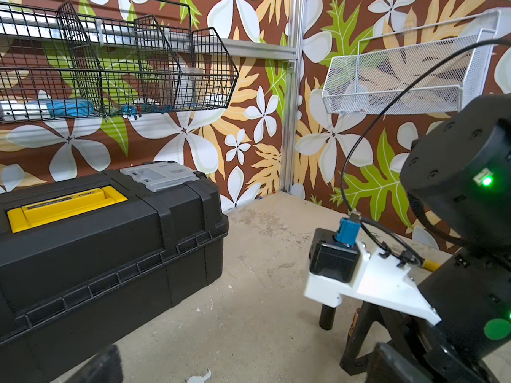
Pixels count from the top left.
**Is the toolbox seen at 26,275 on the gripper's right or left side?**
left

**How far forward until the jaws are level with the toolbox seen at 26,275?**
143 millimetres

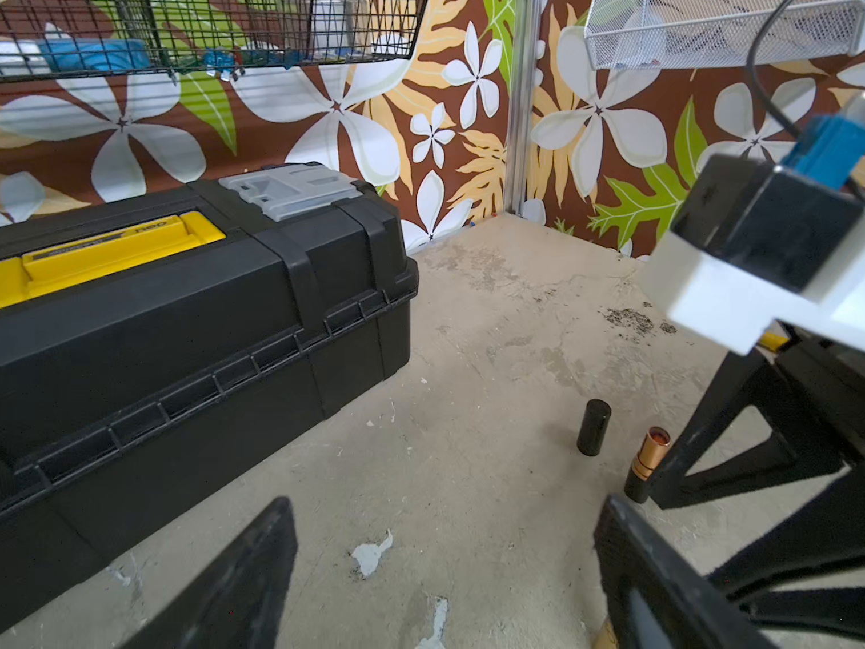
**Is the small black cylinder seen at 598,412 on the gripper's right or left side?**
right

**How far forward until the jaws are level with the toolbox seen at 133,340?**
130 millimetres

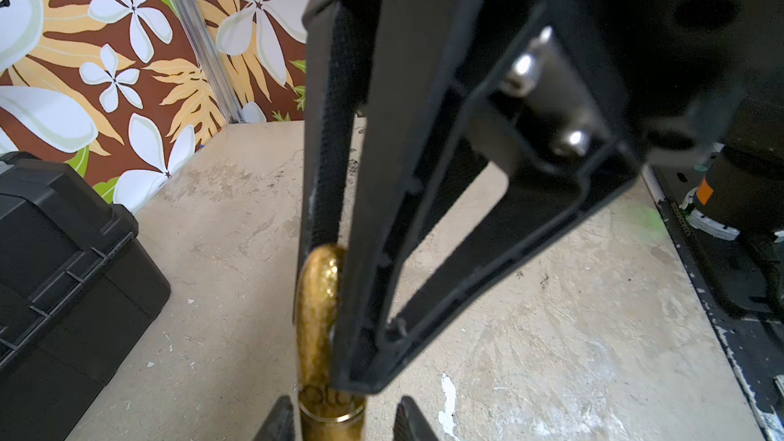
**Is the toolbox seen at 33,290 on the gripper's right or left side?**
left

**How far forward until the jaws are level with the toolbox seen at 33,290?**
142 millimetres

